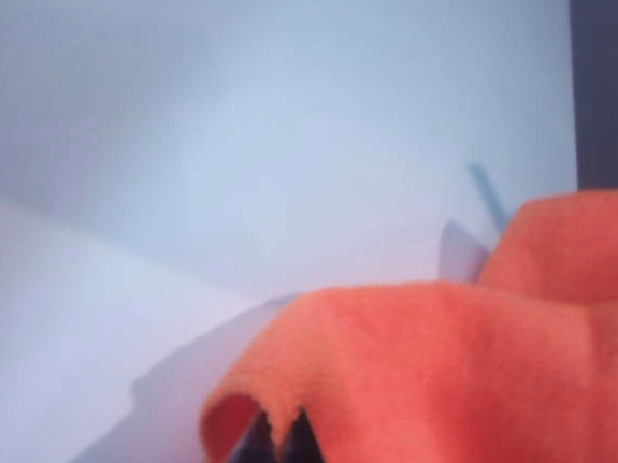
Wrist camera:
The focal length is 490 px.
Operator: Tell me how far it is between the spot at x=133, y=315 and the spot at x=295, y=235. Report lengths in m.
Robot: 0.069
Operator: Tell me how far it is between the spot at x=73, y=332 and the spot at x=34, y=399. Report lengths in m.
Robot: 0.018
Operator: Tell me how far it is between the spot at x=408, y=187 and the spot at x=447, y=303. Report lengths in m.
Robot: 0.099
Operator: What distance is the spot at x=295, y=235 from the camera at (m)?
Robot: 0.190
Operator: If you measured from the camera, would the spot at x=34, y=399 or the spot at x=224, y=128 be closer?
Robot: spot at x=34, y=399
